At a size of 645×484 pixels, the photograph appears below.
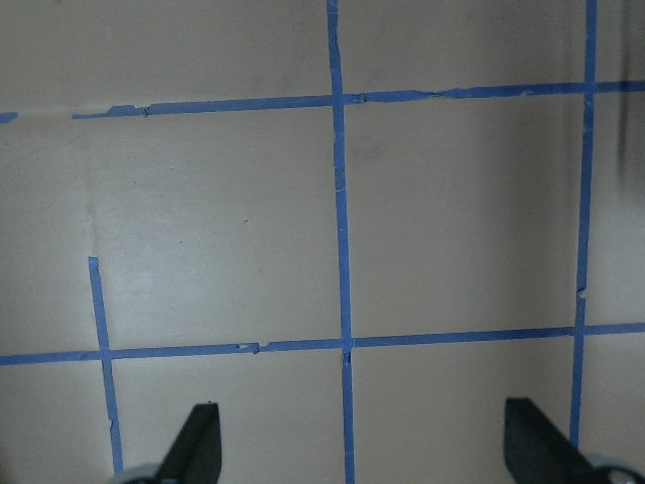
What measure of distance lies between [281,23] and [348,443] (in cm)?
42.2

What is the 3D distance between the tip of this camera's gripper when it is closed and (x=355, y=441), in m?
0.37

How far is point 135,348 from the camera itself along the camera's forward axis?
0.47 meters

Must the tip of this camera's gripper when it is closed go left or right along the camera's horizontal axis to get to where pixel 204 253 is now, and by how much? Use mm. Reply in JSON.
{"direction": "left", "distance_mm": 130}

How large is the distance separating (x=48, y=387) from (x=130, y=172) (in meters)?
0.24

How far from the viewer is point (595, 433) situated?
496 mm

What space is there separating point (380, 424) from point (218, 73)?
38.5cm

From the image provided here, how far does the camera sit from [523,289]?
18.50 inches

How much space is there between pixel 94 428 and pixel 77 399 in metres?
0.04

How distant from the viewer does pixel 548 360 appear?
0.48 m

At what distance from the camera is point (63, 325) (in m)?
0.47

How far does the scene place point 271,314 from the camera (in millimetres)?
471

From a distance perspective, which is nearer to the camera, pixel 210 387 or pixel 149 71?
pixel 149 71

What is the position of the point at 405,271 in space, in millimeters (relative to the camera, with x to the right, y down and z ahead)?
(80, 29, 466)

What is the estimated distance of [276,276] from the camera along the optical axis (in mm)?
465

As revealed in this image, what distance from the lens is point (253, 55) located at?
431mm

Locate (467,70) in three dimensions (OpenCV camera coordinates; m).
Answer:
(0.132, -0.160, 0.435)

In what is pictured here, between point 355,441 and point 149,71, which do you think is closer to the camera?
point 149,71

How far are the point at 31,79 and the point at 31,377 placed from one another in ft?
0.97

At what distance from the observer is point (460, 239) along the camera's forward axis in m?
0.46

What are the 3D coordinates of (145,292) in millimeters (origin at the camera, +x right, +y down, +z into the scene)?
(-178, 50, 466)

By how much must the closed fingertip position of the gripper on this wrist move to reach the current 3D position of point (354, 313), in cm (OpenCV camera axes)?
(1.8, 1.4, 31.2)

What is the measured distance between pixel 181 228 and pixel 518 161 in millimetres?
331

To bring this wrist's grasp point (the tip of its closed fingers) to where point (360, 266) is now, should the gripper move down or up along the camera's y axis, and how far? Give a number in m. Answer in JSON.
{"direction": "up", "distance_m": 0.033}
